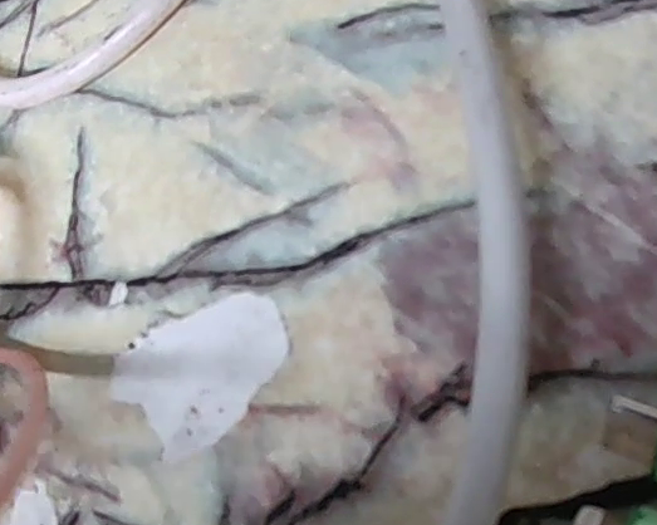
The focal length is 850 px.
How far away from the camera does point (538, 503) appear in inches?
4.21

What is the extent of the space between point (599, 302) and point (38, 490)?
0.108m

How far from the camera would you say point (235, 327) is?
0.450 ft

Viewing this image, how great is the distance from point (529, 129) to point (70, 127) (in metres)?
0.096

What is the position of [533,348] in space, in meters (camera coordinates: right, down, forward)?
(0.028, 0.011, 0.113)

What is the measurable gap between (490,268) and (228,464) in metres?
0.052

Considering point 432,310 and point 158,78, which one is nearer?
point 432,310

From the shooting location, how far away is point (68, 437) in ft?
0.492

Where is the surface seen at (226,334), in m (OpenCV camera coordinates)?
(-0.017, 0.012, 0.137)

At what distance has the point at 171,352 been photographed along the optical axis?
0.142 metres

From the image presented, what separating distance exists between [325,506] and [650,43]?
84mm

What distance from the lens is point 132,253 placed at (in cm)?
15.2

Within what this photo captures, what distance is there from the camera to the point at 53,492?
15.0cm

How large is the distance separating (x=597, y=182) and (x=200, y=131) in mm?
72

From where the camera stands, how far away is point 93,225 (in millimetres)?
159

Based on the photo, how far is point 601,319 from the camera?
0.109m

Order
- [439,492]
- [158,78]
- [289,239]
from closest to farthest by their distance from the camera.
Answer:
[439,492]
[289,239]
[158,78]

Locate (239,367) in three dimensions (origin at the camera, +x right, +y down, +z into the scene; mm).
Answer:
(-14, 17, 135)

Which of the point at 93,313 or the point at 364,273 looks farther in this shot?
the point at 93,313

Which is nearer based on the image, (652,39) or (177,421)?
(652,39)

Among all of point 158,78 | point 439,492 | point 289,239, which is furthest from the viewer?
point 158,78

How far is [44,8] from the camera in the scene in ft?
0.613

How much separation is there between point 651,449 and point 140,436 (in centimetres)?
8.5
